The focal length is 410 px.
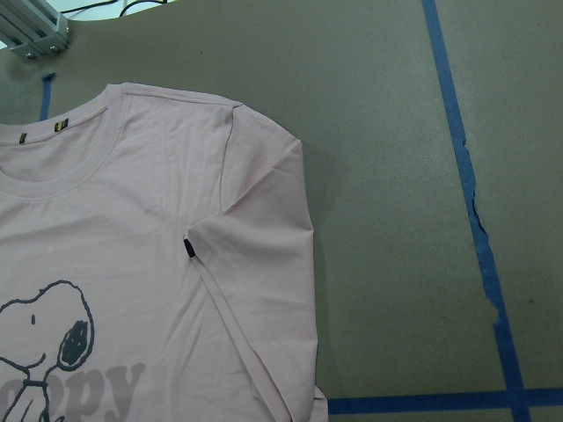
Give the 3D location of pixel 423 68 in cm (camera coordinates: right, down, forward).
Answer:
(11.6, -11.7, 33.5)

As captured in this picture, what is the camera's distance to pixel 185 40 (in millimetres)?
416

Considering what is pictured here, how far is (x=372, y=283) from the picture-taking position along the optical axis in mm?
294

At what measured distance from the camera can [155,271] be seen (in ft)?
1.127

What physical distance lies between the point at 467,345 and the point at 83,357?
0.297 m

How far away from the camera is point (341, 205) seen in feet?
1.046

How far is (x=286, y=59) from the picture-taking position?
14.77 inches

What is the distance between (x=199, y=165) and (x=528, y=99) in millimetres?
269

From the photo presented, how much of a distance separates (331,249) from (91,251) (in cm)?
21.8

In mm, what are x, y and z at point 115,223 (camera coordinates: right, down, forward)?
(-152, 13, 369)

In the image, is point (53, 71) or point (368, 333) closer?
point (368, 333)

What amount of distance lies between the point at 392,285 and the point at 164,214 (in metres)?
0.201

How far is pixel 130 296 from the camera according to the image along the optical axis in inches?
13.48

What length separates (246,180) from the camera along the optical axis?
34.5 centimetres

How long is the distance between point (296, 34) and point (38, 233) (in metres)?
0.310

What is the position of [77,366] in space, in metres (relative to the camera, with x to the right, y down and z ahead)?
(-0.169, 0.130, 0.336)

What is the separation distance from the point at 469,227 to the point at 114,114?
341 mm

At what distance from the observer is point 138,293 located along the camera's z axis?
1.120 feet

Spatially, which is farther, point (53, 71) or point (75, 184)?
point (53, 71)

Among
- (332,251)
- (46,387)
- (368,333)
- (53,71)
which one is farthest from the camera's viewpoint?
(53,71)

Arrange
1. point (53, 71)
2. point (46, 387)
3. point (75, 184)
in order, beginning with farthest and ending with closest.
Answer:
point (53, 71) → point (75, 184) → point (46, 387)

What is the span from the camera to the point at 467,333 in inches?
10.59
